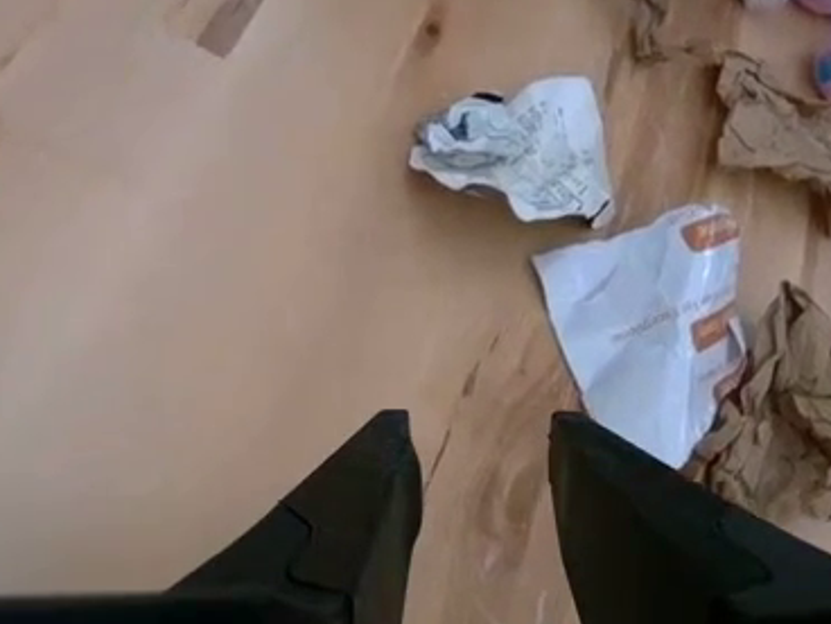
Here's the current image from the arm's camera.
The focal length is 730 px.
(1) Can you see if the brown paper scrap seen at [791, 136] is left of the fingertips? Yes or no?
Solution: no
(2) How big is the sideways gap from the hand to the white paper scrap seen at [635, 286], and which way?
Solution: right: 5.9 cm
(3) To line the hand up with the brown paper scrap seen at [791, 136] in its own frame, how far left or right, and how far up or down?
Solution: right: 13.7 cm, up: 2.4 cm
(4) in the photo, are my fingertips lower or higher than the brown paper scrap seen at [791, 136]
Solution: lower
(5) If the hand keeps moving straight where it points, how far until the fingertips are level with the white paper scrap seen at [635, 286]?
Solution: 12.8 cm
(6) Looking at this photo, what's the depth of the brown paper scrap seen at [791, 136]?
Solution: 29.0 cm
